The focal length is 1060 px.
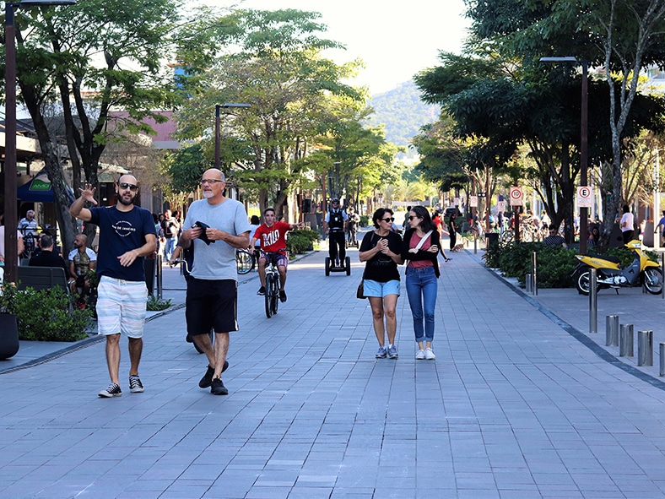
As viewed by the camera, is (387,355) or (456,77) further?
(456,77)

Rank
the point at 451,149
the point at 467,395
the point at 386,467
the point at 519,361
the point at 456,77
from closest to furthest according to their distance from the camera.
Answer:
the point at 386,467, the point at 467,395, the point at 519,361, the point at 456,77, the point at 451,149

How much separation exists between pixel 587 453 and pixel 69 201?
20.8 m

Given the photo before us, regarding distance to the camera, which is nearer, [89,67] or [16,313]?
[16,313]

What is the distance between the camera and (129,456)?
276 inches

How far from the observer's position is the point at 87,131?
2517 cm

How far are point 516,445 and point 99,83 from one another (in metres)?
18.0

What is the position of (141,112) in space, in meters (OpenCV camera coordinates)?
(-4.25, -3.04, 23.74)

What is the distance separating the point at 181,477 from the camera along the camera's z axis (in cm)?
639

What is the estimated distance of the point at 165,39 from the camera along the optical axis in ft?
78.0

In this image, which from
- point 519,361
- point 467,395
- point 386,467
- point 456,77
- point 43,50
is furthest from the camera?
point 456,77

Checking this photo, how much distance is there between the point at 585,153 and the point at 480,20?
7.86 m

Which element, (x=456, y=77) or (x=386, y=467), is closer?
(x=386, y=467)

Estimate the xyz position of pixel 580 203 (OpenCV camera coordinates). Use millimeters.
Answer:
(5830, -1092, 24975)

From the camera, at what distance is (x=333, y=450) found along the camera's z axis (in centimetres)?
714

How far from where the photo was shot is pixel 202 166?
5309cm

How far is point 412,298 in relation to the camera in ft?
40.8

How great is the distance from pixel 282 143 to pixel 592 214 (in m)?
42.9

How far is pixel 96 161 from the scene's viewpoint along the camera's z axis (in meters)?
25.4

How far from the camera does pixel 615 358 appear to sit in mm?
12326

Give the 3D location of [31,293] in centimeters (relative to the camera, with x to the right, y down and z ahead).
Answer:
(-406, 59, 1441)

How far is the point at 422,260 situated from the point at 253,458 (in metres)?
5.75

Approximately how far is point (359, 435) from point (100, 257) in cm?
312
